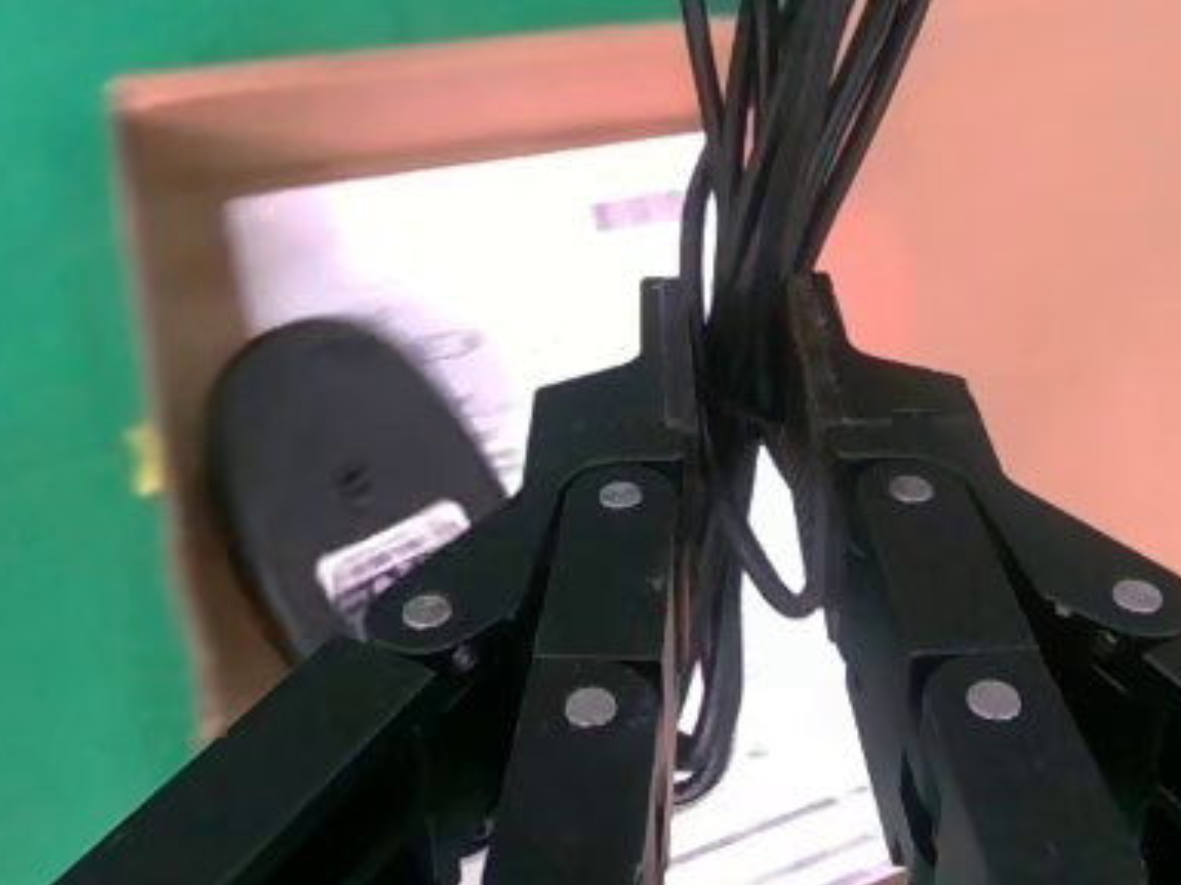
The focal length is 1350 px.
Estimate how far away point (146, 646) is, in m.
0.306
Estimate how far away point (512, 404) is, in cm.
35.2
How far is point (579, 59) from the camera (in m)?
0.349
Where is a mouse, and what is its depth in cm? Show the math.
Position in the image: (327, 465)
Opposite edges: (226, 528), (453, 405)
Size in pixels = √((453 - 226)² + (528 - 405)²) = 258 px
Actual size ≈ 5.9 cm
Depth = focal length · actual size / size in pixels = 1350 · 5.9 / 258 = 30.9 cm
